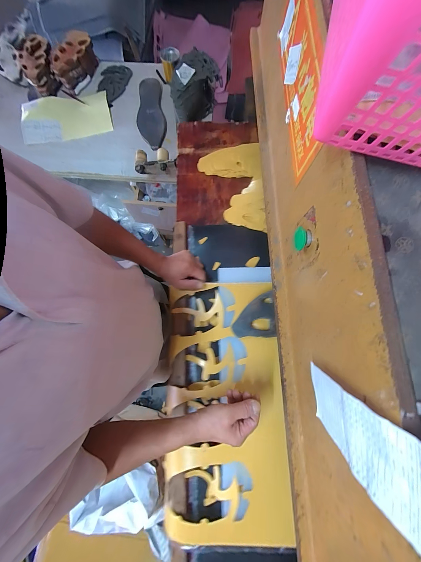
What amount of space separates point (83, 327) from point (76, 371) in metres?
0.05

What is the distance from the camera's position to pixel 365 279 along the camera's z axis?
0.750ft

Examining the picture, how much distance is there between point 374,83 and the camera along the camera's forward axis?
0.17 meters

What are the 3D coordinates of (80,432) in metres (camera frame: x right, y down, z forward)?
(-0.154, 0.179, 0.252)

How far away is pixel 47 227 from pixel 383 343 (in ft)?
1.24

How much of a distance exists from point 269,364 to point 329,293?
289 mm

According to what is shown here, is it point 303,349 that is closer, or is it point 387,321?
point 387,321

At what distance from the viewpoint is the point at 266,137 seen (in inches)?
21.69

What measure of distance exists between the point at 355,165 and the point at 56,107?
1.24 metres

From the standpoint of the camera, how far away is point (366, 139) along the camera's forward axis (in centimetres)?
21.9

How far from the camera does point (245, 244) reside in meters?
0.62

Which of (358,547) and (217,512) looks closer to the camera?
(358,547)

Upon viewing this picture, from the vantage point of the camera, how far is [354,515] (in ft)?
0.86

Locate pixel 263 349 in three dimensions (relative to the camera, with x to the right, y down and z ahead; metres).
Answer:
(0.131, 0.171, 0.530)

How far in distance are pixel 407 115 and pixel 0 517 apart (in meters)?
0.48

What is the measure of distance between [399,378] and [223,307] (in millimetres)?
380

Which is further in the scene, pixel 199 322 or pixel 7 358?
pixel 199 322

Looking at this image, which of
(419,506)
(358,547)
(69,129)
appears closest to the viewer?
(419,506)

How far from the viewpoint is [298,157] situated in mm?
388

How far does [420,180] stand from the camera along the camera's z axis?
0.26 metres

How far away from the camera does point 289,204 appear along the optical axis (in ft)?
1.44

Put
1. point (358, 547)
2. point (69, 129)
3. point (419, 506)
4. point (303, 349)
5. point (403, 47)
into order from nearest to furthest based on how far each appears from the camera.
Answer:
point (403, 47)
point (419, 506)
point (358, 547)
point (303, 349)
point (69, 129)

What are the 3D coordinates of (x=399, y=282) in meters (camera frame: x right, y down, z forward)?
(0.209, 0.001, 0.235)
